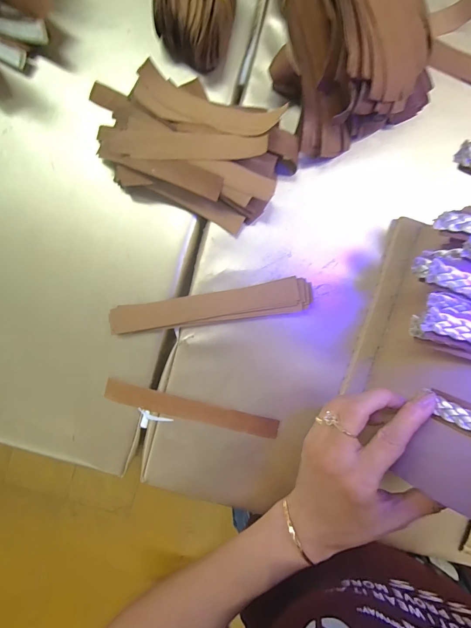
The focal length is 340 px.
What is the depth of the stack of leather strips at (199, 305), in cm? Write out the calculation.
Endpoints: (109, 325), (311, 291)
Physical size: about 18.2 cm
Size in pixels = sqrt((311 - 109)^2 + (325 - 291)^2) = 205 px
Depth = focal length * physical size / size in pixels = 340 * 18.2 / 205 = 30.2 cm
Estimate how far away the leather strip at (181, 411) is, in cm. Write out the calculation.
Endpoints: (105, 389), (276, 433)
Physical size: about 16.4 cm
Size in pixels = sqrt((276 - 105)^2 + (433 - 389)^2) = 177 px
Depth = focal length * physical size / size in pixels = 340 * 16.4 / 177 = 31.5 cm
